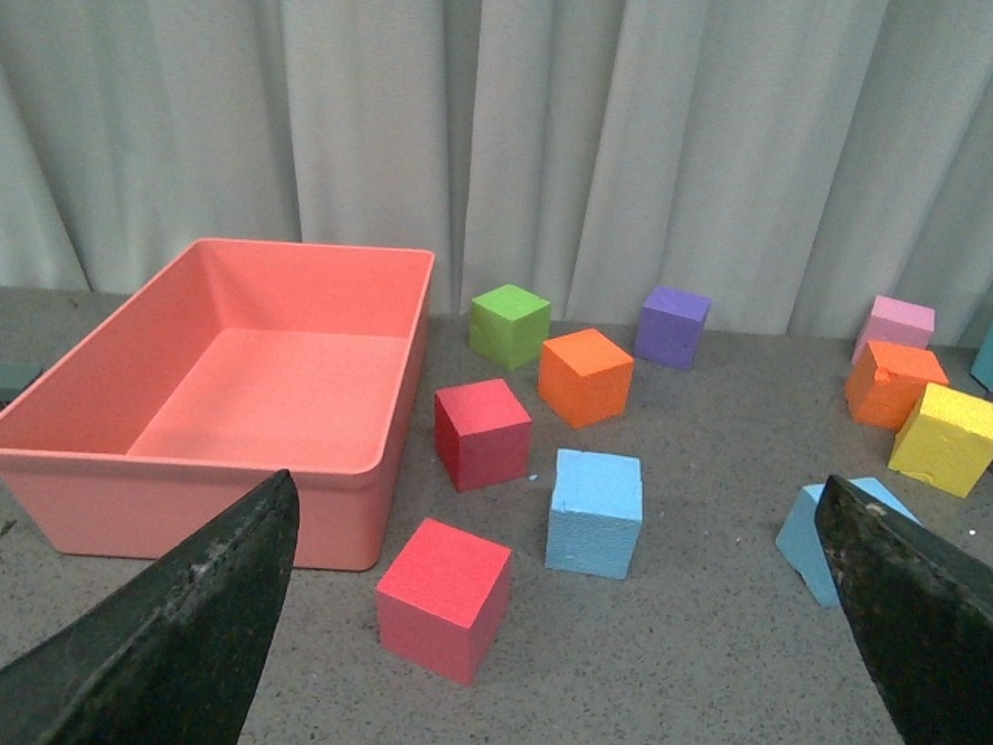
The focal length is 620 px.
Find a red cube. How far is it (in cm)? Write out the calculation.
Position in the image: (442, 596)
Edges: (413, 662), (471, 534)
Apparent span = √((471 − 413)² + (662 − 534)²) = 141 px
True span ≈ 8.2 cm
Distance from the camera = focal length × true span / apparent span = 620 × 8.2 / 141 = 36.1 cm
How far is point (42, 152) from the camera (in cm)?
68.7
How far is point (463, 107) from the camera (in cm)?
65.0
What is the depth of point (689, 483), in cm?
52.1
